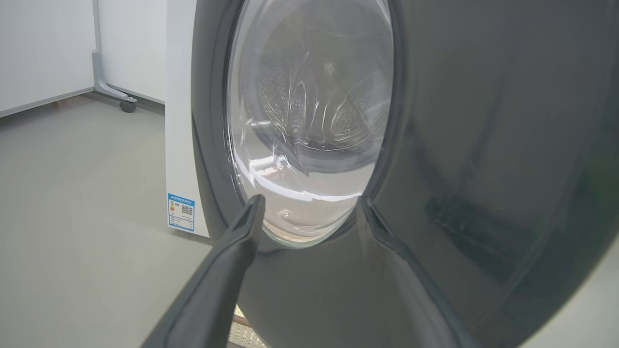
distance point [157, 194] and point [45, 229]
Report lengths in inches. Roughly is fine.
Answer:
10
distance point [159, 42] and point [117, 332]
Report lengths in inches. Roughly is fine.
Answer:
40
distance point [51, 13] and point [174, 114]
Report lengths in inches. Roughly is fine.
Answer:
31
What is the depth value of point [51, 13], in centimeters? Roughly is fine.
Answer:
73
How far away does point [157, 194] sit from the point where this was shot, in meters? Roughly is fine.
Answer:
0.72
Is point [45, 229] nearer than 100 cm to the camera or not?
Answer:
Yes
